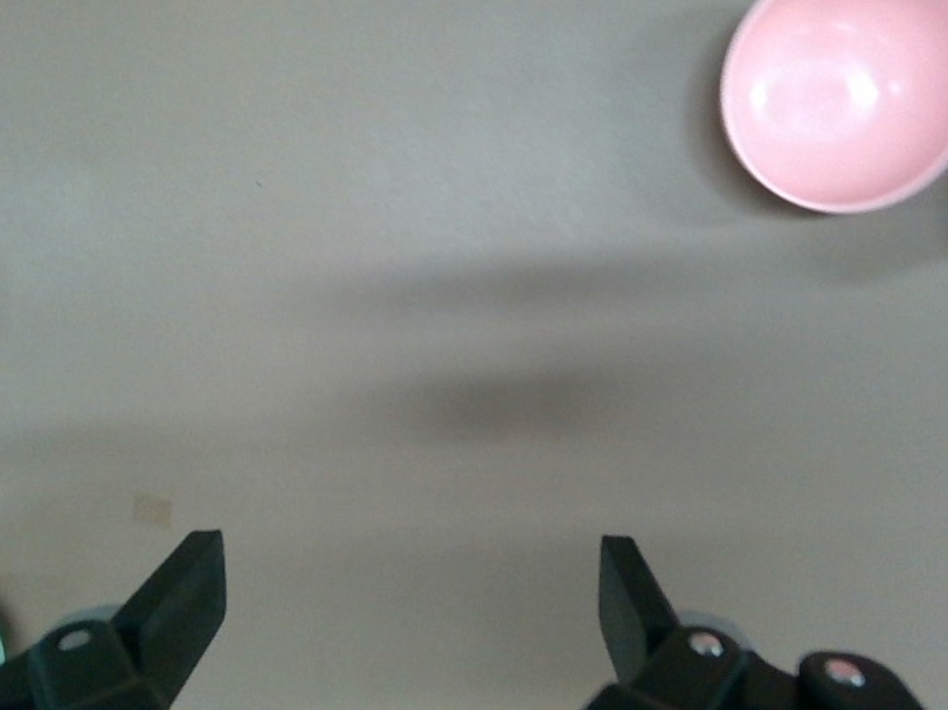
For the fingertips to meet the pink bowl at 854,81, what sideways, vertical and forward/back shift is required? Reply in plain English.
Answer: 25.0 cm to the right, 17.4 cm up and 23.6 cm forward, gripper frame.
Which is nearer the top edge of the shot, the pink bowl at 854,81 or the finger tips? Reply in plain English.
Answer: The pink bowl at 854,81 is closer to the top edge than the finger tips.
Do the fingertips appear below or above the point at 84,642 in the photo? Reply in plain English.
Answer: In the photo, the fingertips are above the point at 84,642.
